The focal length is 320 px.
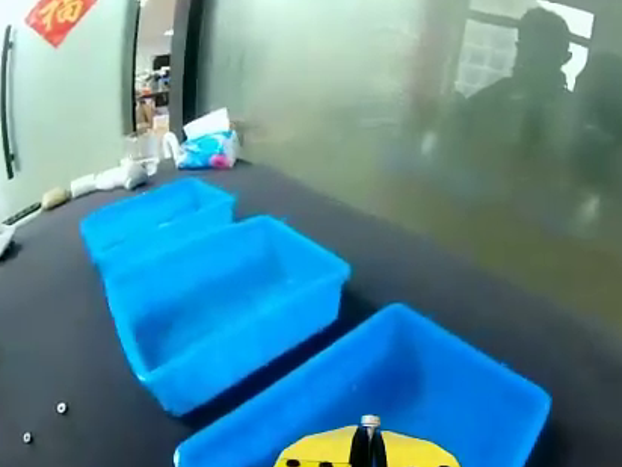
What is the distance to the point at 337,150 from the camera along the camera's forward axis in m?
0.461

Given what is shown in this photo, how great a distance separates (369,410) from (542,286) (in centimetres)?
25.8

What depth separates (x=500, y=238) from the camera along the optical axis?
31.7cm

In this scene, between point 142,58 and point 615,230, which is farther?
point 142,58

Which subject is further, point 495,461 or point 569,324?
point 569,324

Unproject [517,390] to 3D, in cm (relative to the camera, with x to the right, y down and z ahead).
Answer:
(11.0, 8.4, 13.1)

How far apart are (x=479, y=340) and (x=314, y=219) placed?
25.6cm

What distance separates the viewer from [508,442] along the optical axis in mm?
127

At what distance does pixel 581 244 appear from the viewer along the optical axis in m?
0.242

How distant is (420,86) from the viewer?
1.106 feet

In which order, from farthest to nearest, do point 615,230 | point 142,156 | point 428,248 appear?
point 142,156
point 428,248
point 615,230

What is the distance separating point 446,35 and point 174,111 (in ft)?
2.320

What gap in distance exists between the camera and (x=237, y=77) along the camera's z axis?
600mm

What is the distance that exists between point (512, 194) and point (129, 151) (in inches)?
26.44

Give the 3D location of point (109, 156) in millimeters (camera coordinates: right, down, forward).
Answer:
(-1093, -442, 1431)

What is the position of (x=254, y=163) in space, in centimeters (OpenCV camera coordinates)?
(-11.7, -14.1, 63.1)

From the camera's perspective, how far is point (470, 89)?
0.965 feet

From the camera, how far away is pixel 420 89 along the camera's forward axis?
33.9 cm

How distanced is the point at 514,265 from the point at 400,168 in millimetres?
186

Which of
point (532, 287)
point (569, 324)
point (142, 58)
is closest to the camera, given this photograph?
point (569, 324)

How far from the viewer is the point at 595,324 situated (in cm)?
23.9

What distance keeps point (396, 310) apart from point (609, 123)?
275 mm

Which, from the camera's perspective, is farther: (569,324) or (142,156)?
(142,156)
